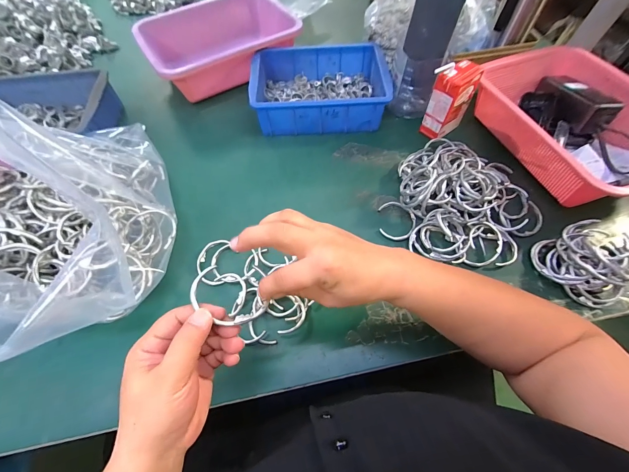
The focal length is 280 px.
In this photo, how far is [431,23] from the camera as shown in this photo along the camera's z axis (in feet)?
1.438

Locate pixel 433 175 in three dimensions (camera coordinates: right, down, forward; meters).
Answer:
(0.166, -0.084, 0.382)

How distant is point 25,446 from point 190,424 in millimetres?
247

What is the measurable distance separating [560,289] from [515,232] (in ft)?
0.296

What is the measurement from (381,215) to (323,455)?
314mm

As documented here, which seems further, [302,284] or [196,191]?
[196,191]

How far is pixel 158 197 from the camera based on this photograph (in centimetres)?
42.3

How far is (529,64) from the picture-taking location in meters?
0.489

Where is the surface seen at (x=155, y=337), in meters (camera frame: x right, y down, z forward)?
(-0.126, 0.080, 0.218)

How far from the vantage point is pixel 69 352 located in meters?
0.333

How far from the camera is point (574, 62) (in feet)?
1.578

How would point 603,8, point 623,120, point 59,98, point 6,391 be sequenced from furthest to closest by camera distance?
1. point 59,98
2. point 623,120
3. point 603,8
4. point 6,391

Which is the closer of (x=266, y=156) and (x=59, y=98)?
(x=266, y=156)

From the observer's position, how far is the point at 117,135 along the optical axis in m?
0.448

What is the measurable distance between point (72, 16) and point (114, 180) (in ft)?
1.940

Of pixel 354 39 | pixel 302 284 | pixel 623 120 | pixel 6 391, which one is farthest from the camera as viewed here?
pixel 354 39

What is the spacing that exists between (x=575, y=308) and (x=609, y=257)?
0.244 feet

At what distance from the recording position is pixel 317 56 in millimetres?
544

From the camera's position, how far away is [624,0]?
41.3 centimetres

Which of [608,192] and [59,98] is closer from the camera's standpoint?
[608,192]

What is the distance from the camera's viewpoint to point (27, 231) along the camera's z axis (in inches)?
12.61

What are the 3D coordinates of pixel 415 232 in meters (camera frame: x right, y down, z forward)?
(0.146, -0.005, 0.397)

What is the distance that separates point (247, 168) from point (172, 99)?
258 millimetres
